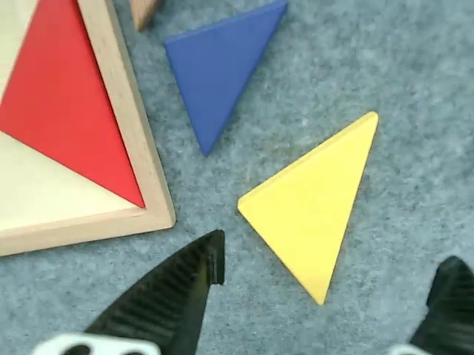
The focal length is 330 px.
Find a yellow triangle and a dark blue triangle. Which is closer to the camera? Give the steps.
Yellow triangle: at (315, 203), depth: about 14.5 cm
Dark blue triangle: at (218, 67), depth: about 12.4 cm
Depths: 12.4 < 14.5
Closer: dark blue triangle
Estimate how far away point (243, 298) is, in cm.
17.4
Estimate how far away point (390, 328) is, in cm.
17.7
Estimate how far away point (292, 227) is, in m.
0.150
